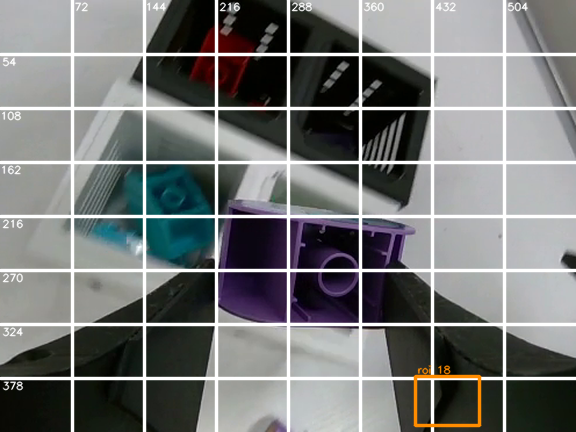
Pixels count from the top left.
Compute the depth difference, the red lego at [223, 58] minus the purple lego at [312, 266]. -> 18.9 centimeters farther.
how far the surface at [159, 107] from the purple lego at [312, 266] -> It comes to 16.7 centimeters.
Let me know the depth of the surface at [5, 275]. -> Approximately 33.1 centimeters.
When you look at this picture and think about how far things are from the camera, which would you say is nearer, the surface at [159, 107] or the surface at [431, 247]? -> Looks like the surface at [159, 107].
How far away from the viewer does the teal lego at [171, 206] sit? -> Approximately 28.7 centimeters.
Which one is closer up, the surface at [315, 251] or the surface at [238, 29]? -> Should be the surface at [315, 251].
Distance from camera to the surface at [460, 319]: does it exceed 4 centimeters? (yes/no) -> yes
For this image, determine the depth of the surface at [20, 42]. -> 37.2 centimeters from the camera.
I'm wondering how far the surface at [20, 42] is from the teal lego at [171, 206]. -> I'd say 21.0 centimeters.
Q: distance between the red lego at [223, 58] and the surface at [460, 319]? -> 28.0 centimeters or so.
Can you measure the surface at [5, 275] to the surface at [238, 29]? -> Approximately 24.1 centimeters.
